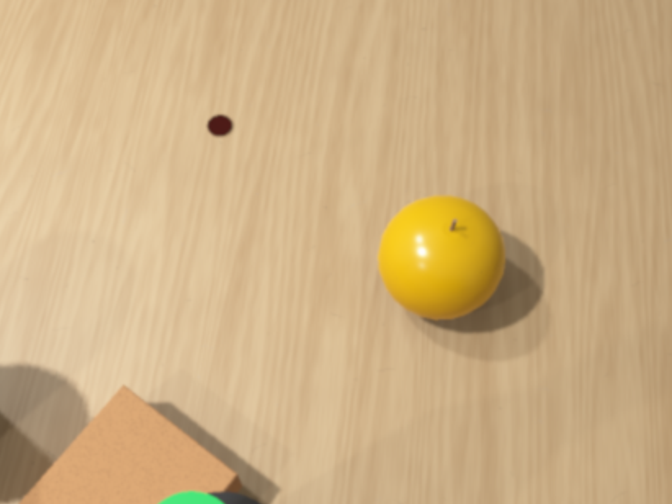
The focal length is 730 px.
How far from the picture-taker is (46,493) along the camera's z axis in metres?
0.391

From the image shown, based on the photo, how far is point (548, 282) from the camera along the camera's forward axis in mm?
513

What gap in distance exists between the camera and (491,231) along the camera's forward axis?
17.83 inches

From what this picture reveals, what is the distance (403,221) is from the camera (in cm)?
45.8

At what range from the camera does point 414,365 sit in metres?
0.480

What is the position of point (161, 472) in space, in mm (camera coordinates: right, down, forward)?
(-99, 125, 400)

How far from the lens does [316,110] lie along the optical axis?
0.572 metres

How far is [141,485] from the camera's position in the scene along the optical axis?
0.396 meters

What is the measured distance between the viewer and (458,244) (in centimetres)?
44.1

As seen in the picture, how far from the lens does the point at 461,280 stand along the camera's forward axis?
0.441 m
